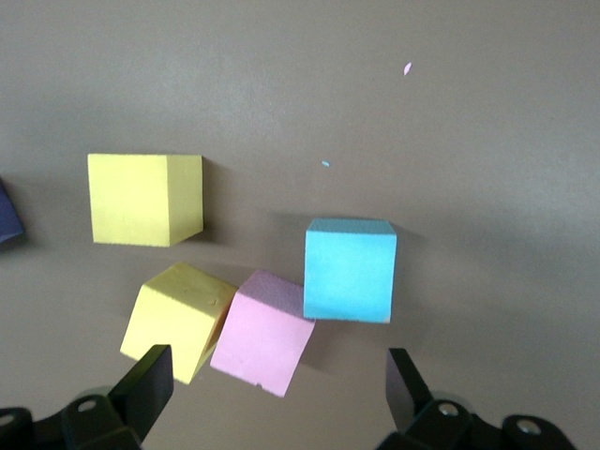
### So, is the pink block at (265,333) currently left of my fingers?
yes

### With the yellow cube at (144,196) as the goal, is the required motion of the pink block at (265,333) to the left or to the right in the image?
left

### If the goal is clearance from the blue block at (351,252), is the correct sideways move for the gripper right or left?
left

### Answer down or up: on screen, which way is the blue block at (351,252) from the pink block at (265,333)?
up

### Looking at this image, if the gripper moves 50 mm forward, will the fingertips travel beyond the yellow cube at (144,196)?
no

